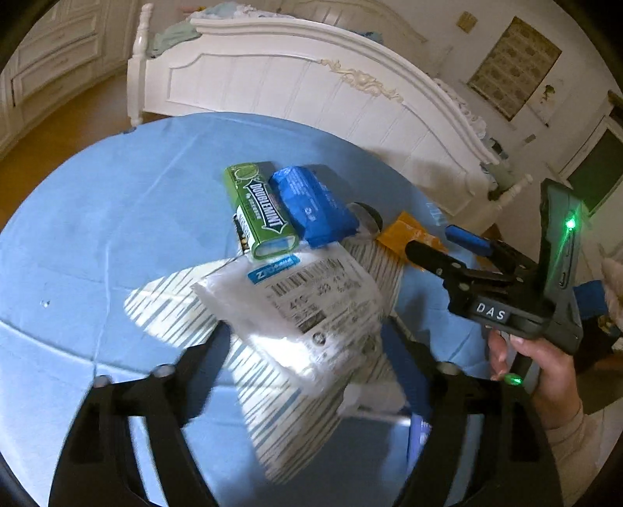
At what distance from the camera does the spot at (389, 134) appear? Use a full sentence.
Measured from the camera, the spot at (389, 134) is 82.2 centimetres away.

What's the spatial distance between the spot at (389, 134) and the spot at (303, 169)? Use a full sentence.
The real-world distance between the spot at (389, 134) and the spot at (303, 169) is approximately 85.2 centimetres.

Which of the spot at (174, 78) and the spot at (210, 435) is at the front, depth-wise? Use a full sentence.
Comparing how far the spot at (174, 78) and the spot at (210, 435) are from the camera, the nearer is the spot at (210, 435).

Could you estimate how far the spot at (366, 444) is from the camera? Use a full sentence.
The spot at (366, 444) sits 11.6 centimetres from the camera.

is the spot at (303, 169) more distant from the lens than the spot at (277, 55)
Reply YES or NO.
NO

